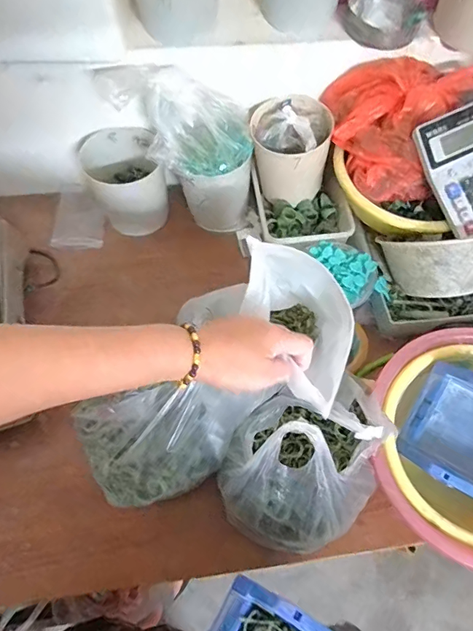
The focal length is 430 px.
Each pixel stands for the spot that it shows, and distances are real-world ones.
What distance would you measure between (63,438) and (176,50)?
521mm

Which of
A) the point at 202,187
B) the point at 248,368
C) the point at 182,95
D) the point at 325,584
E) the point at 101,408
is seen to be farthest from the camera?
the point at 325,584

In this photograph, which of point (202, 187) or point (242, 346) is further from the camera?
point (202, 187)

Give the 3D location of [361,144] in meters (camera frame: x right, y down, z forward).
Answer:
(0.172, -0.230, 0.589)

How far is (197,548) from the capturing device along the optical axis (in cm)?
49.2

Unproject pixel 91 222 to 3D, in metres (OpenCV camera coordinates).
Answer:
(-0.230, -0.147, 0.716)

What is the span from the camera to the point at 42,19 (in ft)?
1.660

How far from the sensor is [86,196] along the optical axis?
0.734 meters

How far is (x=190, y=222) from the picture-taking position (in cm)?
69.6

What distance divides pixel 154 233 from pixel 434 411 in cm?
49.0

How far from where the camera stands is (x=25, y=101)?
61.3 cm

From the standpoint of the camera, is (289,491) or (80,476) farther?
(80,476)

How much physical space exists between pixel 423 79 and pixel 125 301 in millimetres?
519

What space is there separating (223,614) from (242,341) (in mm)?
238

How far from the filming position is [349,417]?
391 mm

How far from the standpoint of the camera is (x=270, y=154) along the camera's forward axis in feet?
2.031

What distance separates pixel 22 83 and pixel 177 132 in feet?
0.650

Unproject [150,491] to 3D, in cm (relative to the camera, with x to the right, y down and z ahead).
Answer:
(-8.9, 18.6, 45.1)

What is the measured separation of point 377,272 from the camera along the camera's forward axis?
1.972 feet

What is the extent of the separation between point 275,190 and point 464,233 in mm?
275

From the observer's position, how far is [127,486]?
17.55 inches

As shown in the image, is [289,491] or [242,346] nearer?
[242,346]

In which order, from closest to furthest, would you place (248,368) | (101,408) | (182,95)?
(248,368)
(101,408)
(182,95)
